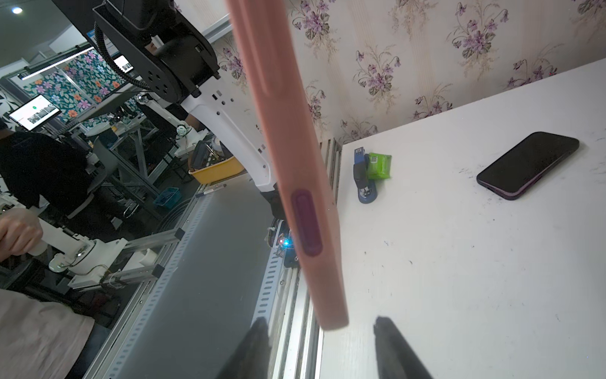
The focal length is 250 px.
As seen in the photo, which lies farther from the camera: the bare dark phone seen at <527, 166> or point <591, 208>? the bare dark phone seen at <527, 166>
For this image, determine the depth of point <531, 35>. ~21.1 in
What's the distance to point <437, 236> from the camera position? ~16.3 in
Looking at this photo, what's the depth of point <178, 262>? ~29.1 in
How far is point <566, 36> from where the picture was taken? ~20.6 in
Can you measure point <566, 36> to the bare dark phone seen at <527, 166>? ~14.7 in
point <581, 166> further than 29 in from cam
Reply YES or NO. NO
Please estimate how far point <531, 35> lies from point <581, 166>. ~13.5 in
